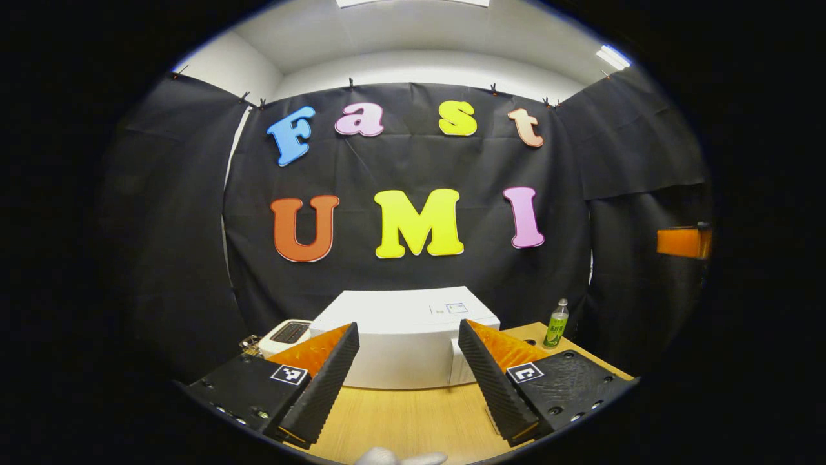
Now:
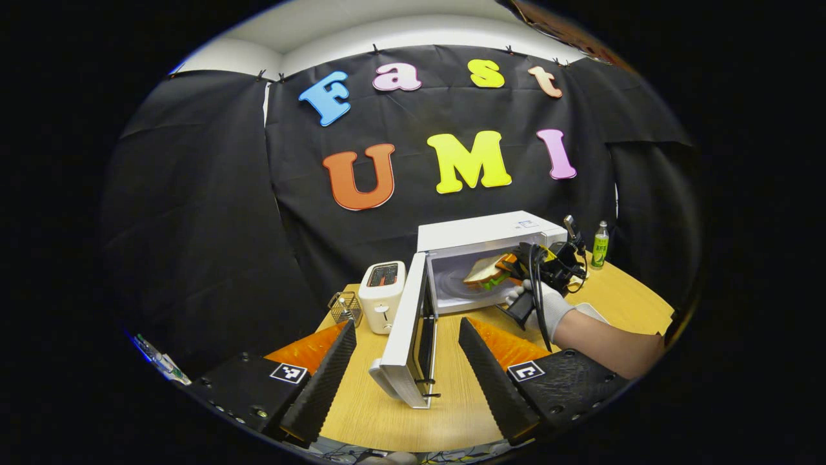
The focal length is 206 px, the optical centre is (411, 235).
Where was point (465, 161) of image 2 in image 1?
[412, 224]
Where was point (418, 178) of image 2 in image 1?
[359, 237]
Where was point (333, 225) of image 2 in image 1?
[269, 271]
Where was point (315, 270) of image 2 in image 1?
[250, 310]
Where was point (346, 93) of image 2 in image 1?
[308, 132]
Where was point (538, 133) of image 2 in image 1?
[505, 192]
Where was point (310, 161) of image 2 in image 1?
[261, 200]
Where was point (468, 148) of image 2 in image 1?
[418, 209]
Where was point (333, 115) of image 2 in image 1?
[291, 155]
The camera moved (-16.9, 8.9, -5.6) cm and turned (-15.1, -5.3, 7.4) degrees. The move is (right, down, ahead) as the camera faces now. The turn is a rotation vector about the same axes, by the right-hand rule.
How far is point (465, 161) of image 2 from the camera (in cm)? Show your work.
Same point in image 1: (412, 224)
Lens distortion: too large to triangulate
Depth by eye: about 77.0 cm
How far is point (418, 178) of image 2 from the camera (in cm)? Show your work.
Same point in image 1: (359, 237)
Lens distortion: too large to triangulate
Depth by eye: about 78.3 cm
